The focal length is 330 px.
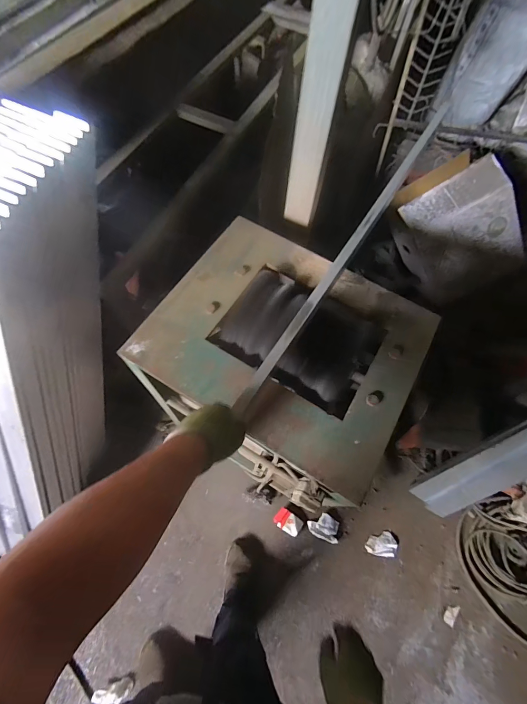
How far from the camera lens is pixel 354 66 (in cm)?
167.8

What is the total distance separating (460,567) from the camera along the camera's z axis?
1.229 metres

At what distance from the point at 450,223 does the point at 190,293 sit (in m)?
1.052

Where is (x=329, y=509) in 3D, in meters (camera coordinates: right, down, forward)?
(0.257, 0.615, 1.283)

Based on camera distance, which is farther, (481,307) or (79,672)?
(481,307)

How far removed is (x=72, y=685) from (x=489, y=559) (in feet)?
4.851

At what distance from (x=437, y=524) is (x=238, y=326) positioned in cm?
116.3

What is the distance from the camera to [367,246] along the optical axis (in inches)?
64.24

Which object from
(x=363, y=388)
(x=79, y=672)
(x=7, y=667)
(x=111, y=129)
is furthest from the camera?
(x=111, y=129)

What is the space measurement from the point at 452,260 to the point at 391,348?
0.821 m

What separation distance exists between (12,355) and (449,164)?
62.10 inches

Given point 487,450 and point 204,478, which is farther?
point 204,478

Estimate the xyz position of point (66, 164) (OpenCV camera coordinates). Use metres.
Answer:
(-0.376, -0.357, 0.624)

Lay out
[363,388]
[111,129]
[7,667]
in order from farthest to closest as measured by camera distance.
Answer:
1. [111,129]
2. [363,388]
3. [7,667]

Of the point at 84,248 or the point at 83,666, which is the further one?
the point at 83,666

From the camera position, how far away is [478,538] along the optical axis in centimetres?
125.5

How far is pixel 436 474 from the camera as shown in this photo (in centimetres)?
127.5

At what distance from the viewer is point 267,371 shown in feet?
1.937

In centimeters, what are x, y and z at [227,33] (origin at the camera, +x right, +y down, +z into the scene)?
(-15.8, -141.5, 145.5)

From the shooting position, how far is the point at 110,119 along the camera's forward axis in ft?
4.157

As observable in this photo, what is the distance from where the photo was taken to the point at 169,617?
1.116 m

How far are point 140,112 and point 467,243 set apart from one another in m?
1.429

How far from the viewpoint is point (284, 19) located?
1547mm
